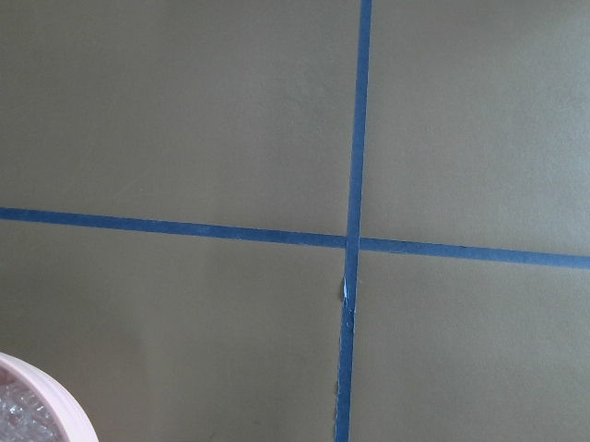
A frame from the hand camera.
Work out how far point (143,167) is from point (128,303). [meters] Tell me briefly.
The distance is about 0.112m.
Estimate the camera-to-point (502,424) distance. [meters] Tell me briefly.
The depth is 0.311m.
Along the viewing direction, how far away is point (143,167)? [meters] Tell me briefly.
Its depth is about 0.357m.
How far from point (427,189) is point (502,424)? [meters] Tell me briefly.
Approximately 0.185m.
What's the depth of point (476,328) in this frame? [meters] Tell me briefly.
Approximately 0.327m.
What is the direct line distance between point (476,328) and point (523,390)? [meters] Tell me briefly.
Approximately 0.055m.
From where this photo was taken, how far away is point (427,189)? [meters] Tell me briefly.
0.354m.
